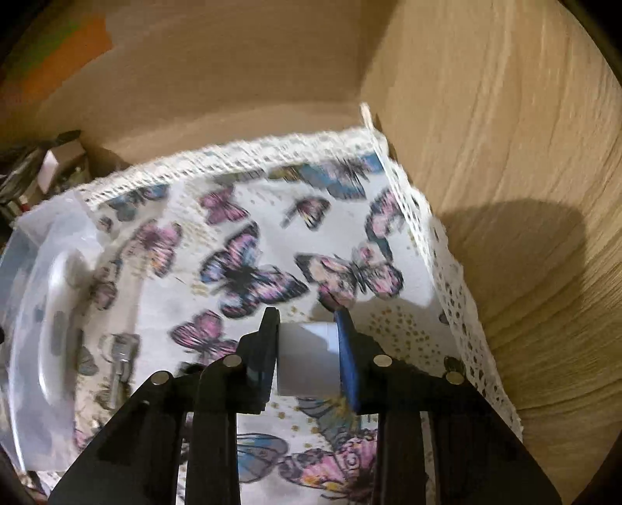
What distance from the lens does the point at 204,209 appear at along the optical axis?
210 mm

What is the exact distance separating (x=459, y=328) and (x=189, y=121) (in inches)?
14.63

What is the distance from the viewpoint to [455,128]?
0.346ft

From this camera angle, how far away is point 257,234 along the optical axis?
19.2 centimetres

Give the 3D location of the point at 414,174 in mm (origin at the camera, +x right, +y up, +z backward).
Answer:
(87, 66, -167)

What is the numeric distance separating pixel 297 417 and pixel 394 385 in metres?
0.08

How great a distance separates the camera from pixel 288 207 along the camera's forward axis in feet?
0.68

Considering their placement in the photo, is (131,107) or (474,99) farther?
(131,107)

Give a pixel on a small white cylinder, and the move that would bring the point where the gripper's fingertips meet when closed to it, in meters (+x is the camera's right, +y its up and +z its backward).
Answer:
(307, 357), offset (0.000, -0.009, 0.027)

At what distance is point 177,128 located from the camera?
0.27 metres

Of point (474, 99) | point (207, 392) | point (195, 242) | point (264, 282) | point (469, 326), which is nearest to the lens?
point (207, 392)

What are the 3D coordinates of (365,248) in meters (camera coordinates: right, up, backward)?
(0.047, 0.008, -0.180)

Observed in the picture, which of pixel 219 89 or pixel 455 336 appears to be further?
pixel 219 89

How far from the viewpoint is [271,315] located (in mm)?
112

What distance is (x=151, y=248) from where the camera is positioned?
0.19m

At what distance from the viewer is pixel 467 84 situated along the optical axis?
81mm

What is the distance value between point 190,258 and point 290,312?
0.10 metres
